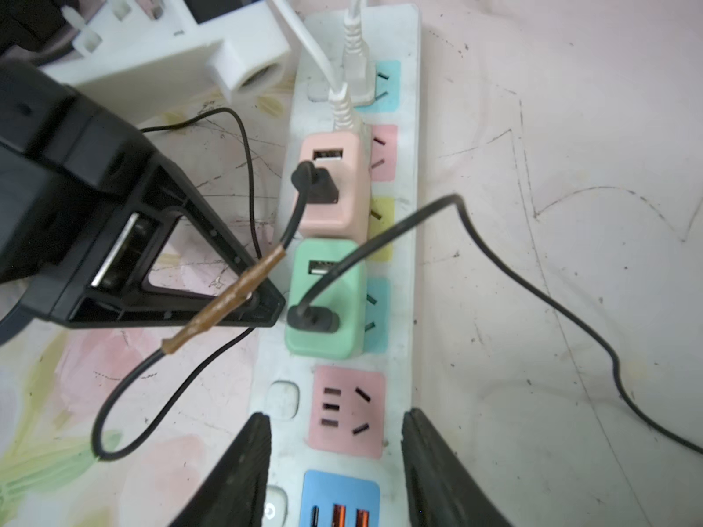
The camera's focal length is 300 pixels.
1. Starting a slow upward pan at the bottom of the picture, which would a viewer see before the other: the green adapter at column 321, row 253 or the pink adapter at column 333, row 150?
the green adapter
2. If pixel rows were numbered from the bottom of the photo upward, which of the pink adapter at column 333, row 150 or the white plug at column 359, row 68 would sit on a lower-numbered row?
the pink adapter
